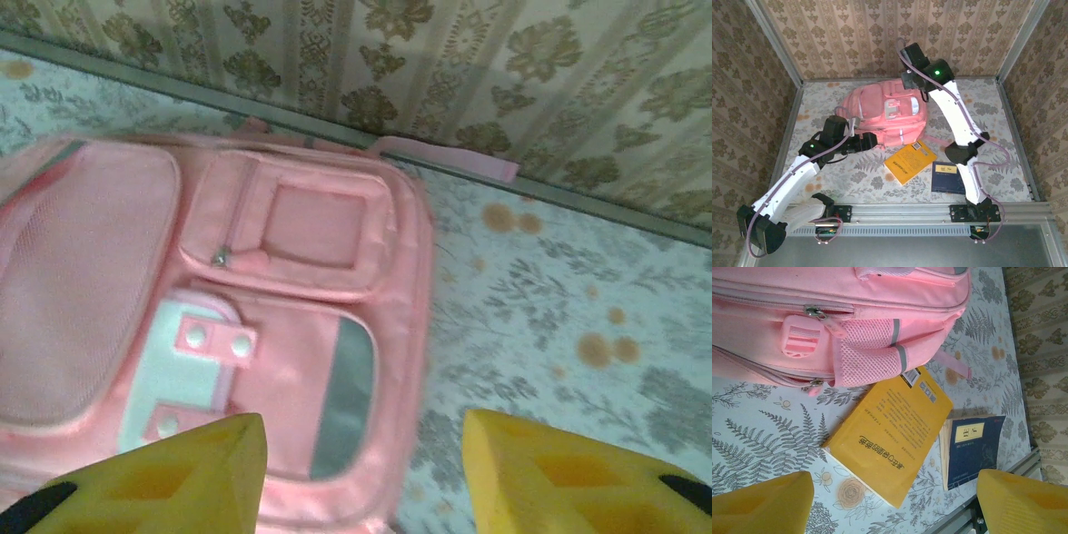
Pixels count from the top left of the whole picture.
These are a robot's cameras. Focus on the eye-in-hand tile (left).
(1) Does aligning the hand with the pink fabric backpack at <301, 235> involve moving right? Return a boolean.
Solution: False
(2) The pink fabric backpack at <301, 235>: how far in front of the fingers, along the direction the hand points in m?
Solution: Approximately 0.246 m.
